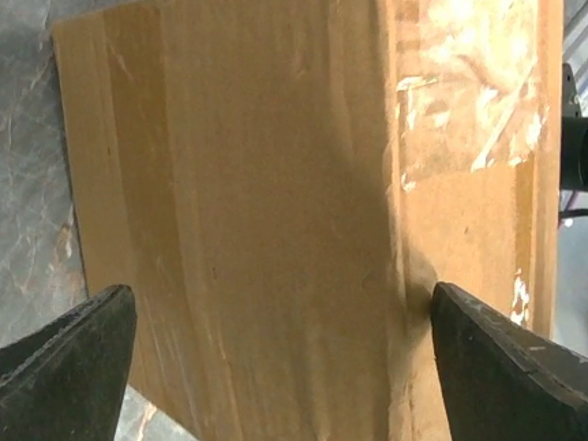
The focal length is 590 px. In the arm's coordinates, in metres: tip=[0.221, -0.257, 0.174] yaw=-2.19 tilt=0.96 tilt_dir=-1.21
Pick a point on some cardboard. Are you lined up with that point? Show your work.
Cardboard: at (313, 100)
Where the gripper would land, going straight down: (154, 252)
Gap right in the image: about 0.003 m
Gap up in the image: about 0.048 m
Image right, in the arm's axes = (cos(yaw), sin(yaw)) = (cos(-2.19), sin(-2.19)) = (-0.580, -0.814)
Image up, in the arm's axes = (-sin(yaw), cos(yaw)) = (0.814, -0.580)
Move = gap right * image right + gap up * image up = 0.003 * (-0.580, -0.814) + 0.048 * (0.814, -0.580) = (0.037, -0.030) m
Target = tip + move = (0.221, -0.257) + (0.037, -0.030) = (0.258, -0.287) m
Length of the move = sqrt(0.037^2 + (-0.030)^2) = 0.048 m
Lined up (within 0.02 m)? 0.048 >= 0.02, so no
